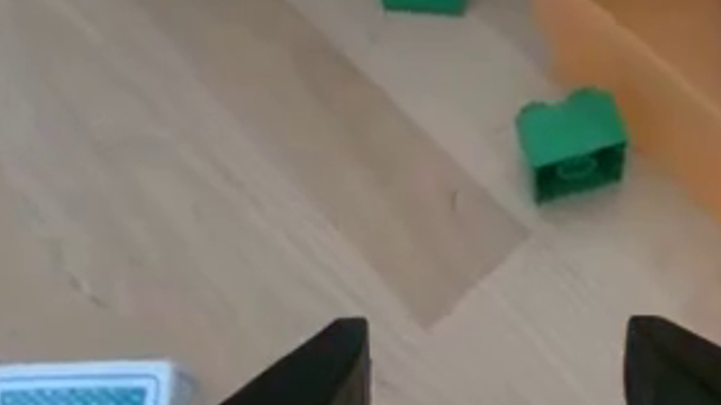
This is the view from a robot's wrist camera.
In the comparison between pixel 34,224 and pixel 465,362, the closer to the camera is pixel 465,362.
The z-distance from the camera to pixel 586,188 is 10.8 inches.
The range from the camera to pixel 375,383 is 10.5 inches.
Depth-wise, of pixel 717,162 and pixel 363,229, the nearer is pixel 717,162.
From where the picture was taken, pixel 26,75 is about 13.7 inches away.
